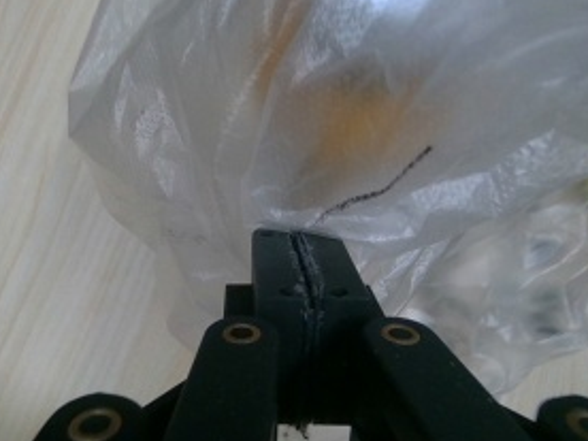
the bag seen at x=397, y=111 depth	14.5 cm.
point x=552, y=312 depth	22.7 cm.
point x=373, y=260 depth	15.3 cm.
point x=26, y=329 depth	23.0 cm.
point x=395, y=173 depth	14.0 cm.
